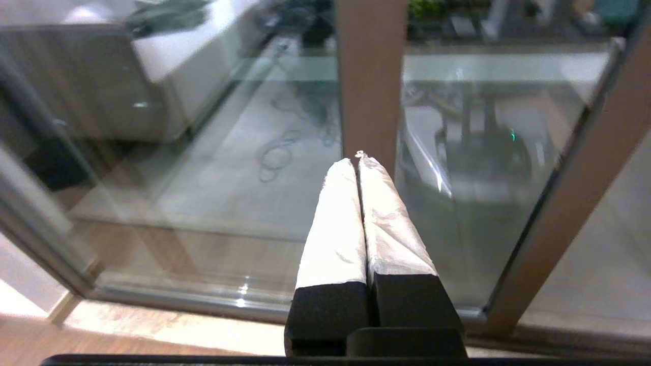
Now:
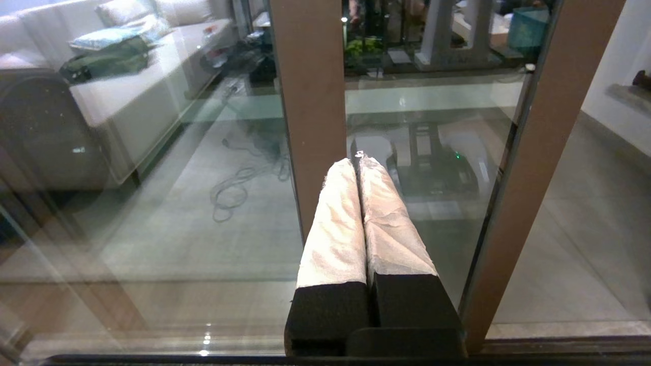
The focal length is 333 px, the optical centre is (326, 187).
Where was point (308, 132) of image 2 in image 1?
[358, 99]
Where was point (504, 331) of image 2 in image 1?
[538, 318]
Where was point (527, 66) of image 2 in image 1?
[613, 39]
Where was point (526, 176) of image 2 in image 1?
[590, 162]
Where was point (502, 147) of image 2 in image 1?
[567, 131]
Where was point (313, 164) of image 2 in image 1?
[361, 132]
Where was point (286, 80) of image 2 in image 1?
[344, 42]
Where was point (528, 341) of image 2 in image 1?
[565, 332]
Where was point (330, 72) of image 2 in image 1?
[386, 38]
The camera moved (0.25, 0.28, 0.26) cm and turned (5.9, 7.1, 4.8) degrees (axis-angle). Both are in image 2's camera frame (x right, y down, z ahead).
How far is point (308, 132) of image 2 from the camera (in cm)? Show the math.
In image 1: (358, 99)
Lens distortion: small
Without the rotation = (358, 99) rotated by (-5.9, -7.1, -4.8) degrees = (311, 134)
Shift in x = 311 - 308 = 3 px, too small to triangulate
Depth by eye: about 45.3 cm
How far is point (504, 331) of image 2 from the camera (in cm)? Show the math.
In image 1: (538, 318)
Lens distortion: small
Without the rotation = (538, 318) rotated by (-5.9, -7.1, -4.8) degrees = (502, 332)
Shift in x = 502 - 504 = -2 px, too small to triangulate
Depth by eye: about 108.0 cm
